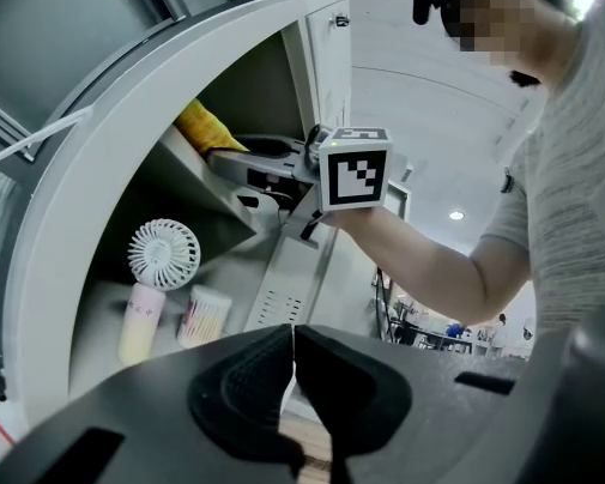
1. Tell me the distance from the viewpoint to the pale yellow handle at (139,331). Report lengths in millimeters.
About 107 millimeters from the camera.
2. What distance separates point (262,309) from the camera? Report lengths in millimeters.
Close to 300 millimeters.
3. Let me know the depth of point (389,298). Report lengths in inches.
About 13.4 inches.
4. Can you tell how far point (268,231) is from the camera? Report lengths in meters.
Depth: 0.345 meters.
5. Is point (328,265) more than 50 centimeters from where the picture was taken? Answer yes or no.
no
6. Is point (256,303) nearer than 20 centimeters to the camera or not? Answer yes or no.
no
